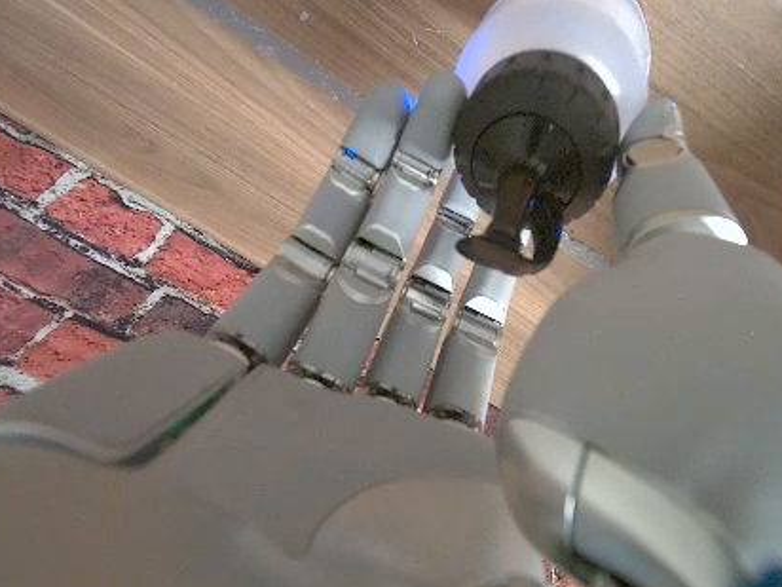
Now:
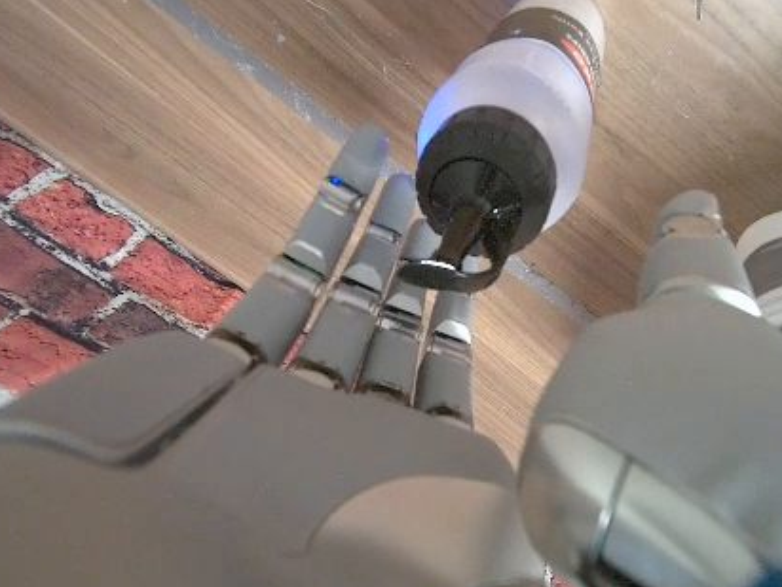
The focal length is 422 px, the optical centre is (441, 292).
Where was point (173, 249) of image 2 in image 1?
[201, 240]
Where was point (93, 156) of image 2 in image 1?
[115, 153]
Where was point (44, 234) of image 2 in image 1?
[76, 235]
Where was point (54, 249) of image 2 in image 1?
[87, 250]
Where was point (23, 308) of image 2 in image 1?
[67, 311]
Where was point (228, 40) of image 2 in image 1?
[249, 22]
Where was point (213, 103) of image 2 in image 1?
[235, 89]
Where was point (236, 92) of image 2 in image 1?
[259, 76]
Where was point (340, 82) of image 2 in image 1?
[368, 57]
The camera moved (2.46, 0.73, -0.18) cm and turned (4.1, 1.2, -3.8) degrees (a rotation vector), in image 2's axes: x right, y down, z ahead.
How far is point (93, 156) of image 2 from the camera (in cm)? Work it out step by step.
In image 1: (115, 153)
Lens distortion: small, but non-square pixels can throw off triangulation
Depth by eye ≈ 43.8 cm
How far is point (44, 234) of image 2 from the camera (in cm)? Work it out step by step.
In image 1: (76, 235)
Lens distortion: small
Without the rotation = (76, 235) rotated by (-4.1, -1.2, 3.8) degrees = (67, 240)
Disparity in x = 67 - 44 = 23 px
Pixels from centre = 67 - 441 = -374 px
Depth = (focal length * move right - pixels from centre * move ahead) / disparity = (422 * 2.46 - (-374) * (-0.18)) / 23 = (1038.12 - 67.32) / 23 = 970.8 / 23 = 42.2 cm
